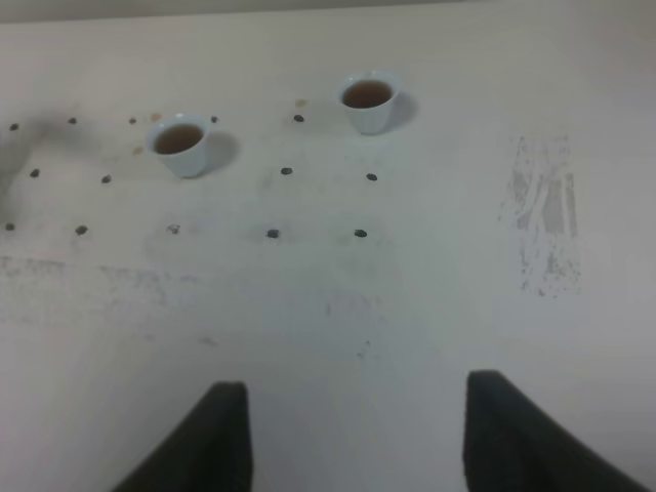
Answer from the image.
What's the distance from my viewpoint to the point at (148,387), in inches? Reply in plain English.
Relative to the camera, the point at (148,387) sits at a depth of 16.8 in.
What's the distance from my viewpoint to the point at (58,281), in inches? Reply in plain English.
Relative to the camera, the point at (58,281) sits at a depth of 19.7 in.
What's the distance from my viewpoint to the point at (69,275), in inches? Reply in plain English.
Relative to the camera, the point at (69,275) sits at a depth of 19.8 in.
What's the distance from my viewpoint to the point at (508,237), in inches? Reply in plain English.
Relative to the camera, the point at (508,237) sits at a depth of 18.3 in.
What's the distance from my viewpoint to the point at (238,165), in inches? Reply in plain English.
Relative to the camera, the point at (238,165) sits at a depth of 22.2 in.
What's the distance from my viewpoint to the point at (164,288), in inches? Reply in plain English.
Relative to the camera, the point at (164,288) sits at a depth of 18.9 in.
